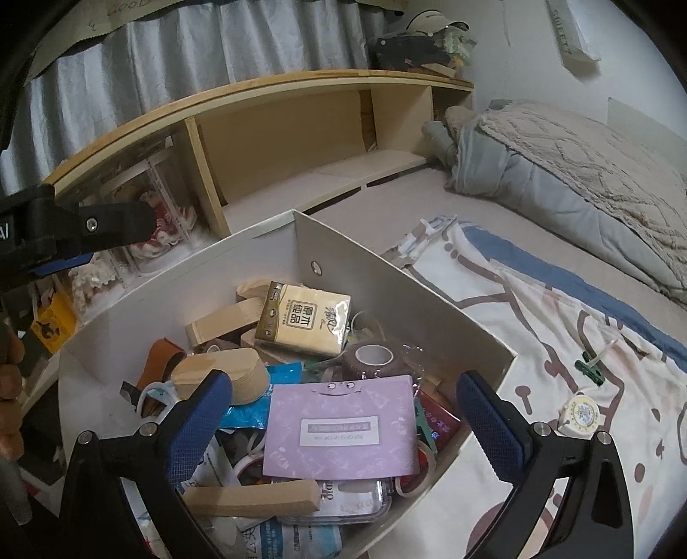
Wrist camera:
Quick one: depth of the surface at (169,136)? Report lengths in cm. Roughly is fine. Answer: Approximately 36 cm.
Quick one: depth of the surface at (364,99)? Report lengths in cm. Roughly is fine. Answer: Approximately 75 cm.
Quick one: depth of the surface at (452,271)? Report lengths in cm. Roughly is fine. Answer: Approximately 35 cm.
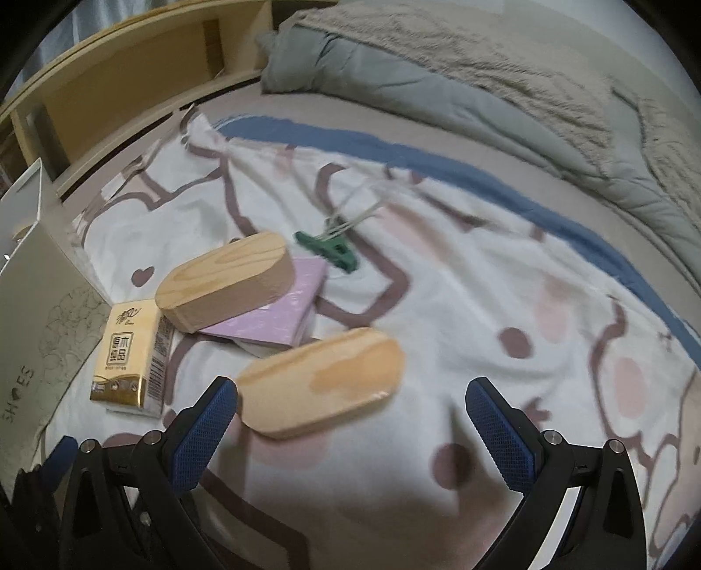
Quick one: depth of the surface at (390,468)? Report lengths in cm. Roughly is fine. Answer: Approximately 11 cm.
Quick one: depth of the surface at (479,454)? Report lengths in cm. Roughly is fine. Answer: Approximately 11 cm.
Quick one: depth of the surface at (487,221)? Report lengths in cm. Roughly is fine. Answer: Approximately 17 cm.
